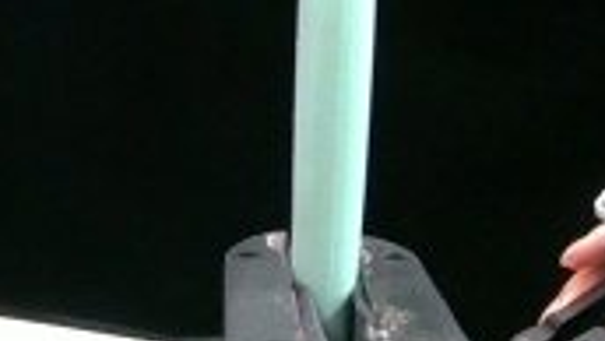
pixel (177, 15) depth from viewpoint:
4 feet
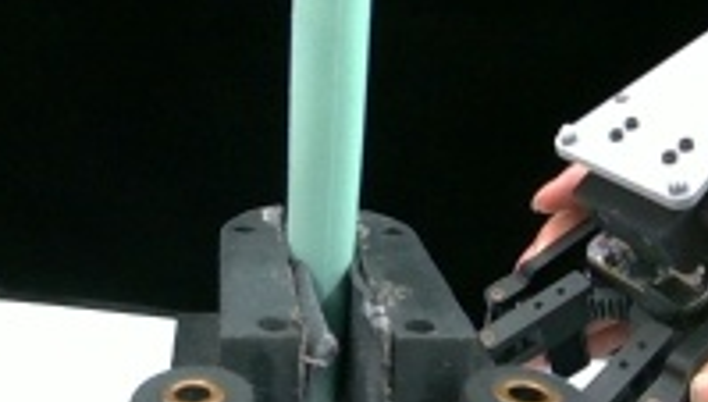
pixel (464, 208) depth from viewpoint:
4 feet
